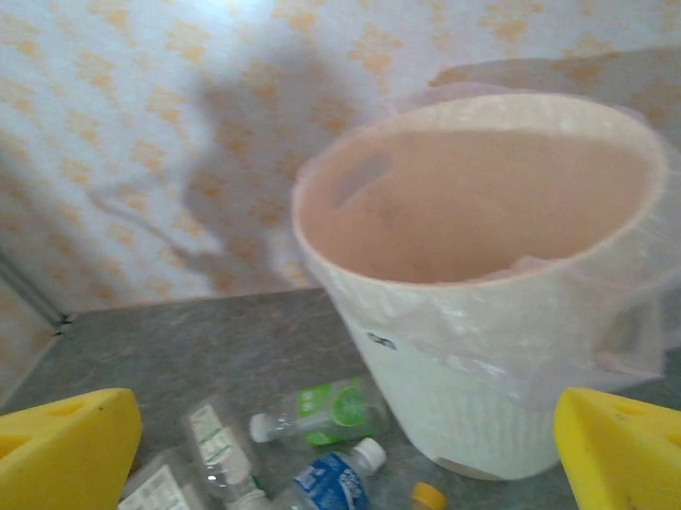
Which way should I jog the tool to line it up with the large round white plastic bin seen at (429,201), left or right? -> right
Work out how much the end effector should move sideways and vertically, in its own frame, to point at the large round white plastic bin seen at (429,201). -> 0.095 m right, 0.082 m down
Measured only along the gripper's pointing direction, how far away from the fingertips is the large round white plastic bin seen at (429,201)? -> 0.380 m
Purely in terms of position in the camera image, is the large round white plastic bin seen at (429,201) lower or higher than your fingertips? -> higher
